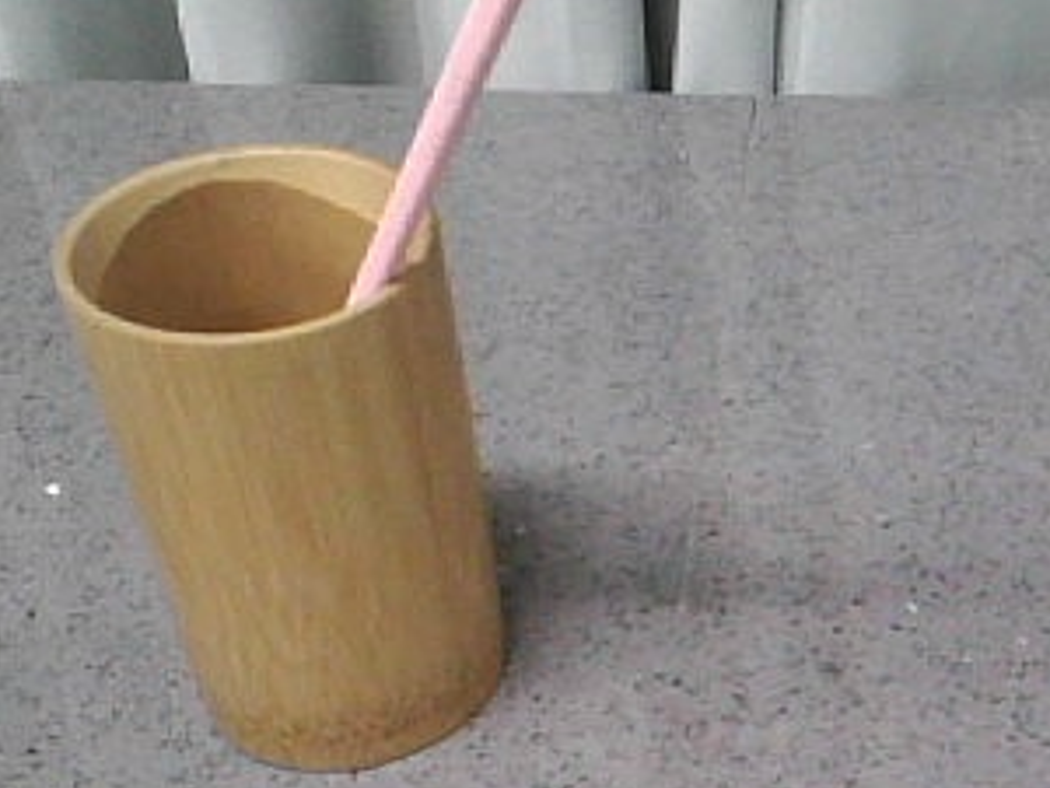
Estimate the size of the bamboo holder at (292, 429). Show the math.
Actual size ≈ 14.7 cm
Edges: (211, 155), (419, 746)
Size in pixels = √((419 − 211)² + (746 − 155)²) = 627 px
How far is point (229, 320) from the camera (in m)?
0.411
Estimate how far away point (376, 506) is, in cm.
37.3
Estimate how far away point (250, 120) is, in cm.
67.9
